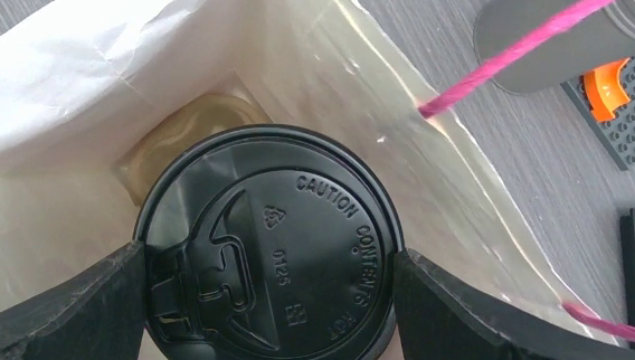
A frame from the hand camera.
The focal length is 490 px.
[request] Depth estimate for the point at (313, 185), please. (in millimetres) A rough figure will do. Spell it out.
[reply] one hundred forty-four millimetres
[request] The point at (5, 74) or the point at (531, 215): which one is nearer the camera?
[reply] the point at (5, 74)
[request] Estimate the extra distance from the camera to the point at (566, 254) compared with the point at (24, 51). (in millimetres) A rough figure will do. Spell it out.
[reply] three hundred eighty-six millimetres
[request] Quick one: depth of the point at (275, 208) in millimetres? A rough figure will do. Spell it out.
[reply] one hundred forty-three millimetres
[request] Find the real distance, not the image one, between the point at (272, 243) and the point at (531, 215). (in millimetres) A rough figure will do. Spell it out.
[reply] four hundred twenty-five millimetres
